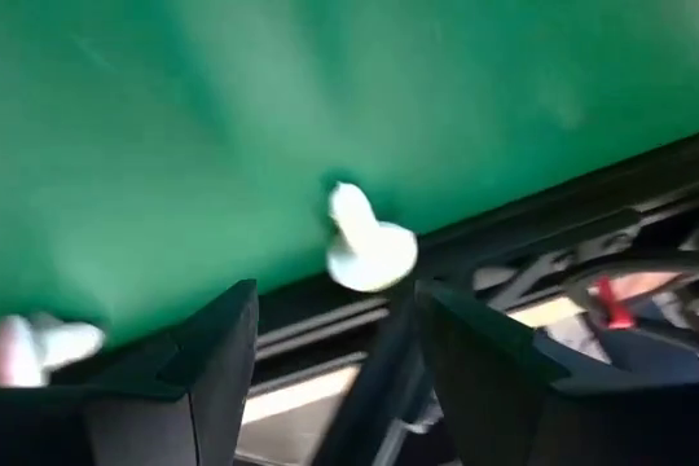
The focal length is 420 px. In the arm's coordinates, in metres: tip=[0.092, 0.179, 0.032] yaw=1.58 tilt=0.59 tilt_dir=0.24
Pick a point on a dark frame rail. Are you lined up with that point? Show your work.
Dark frame rail: at (568, 209)
Going straight down, the gripper lands at: (321, 187)
Gap right in the image ≈ 0.092 m
Gap up in the image ≈ -0.020 m
Image right, in the arm's axes = (cos(yaw), sin(yaw)) = (cos(1.58), sin(1.58)) = (-0.009, 1.000)
Image up, in the arm's axes = (-sin(yaw), cos(yaw)) = (-1.000, -0.009)
Move = gap right · image right + gap up · image up = 0.092 · (-0.009, 1.000) + (-0.020) · (-1.000, -0.009) = (0.019, 0.092) m
Target = tip + move = (0.092, 0.179) + (0.019, 0.092) = (0.111, 0.271) m
Length of the move = √(0.019² + 0.092²) = 0.094 m
Lined up (within 0.02 m)? 0.094 ≥ 0.02, so no
